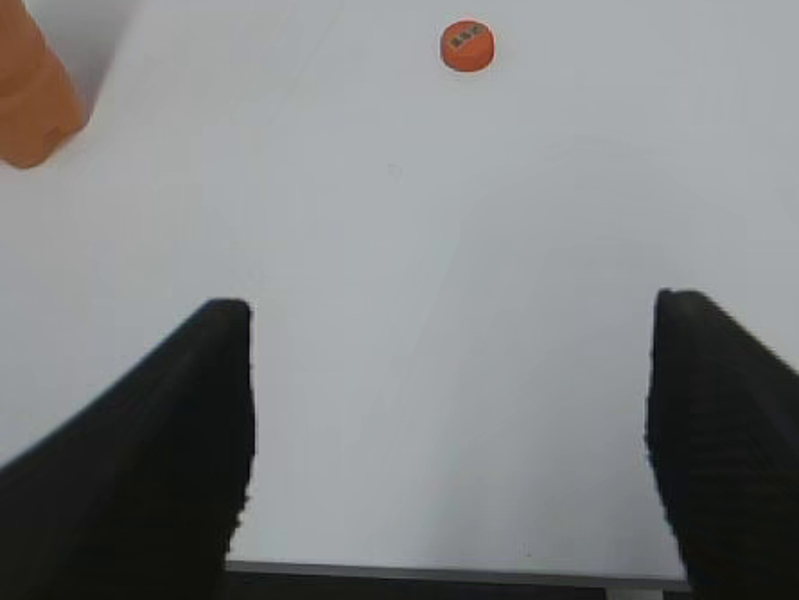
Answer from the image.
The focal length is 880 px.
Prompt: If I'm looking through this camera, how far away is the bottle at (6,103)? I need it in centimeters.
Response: About 39.2 cm

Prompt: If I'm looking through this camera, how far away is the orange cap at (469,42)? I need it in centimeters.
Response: About 46.0 cm

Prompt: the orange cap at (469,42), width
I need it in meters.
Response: About 0.026 m

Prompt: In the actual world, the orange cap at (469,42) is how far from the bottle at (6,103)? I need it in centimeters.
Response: About 21.9 cm

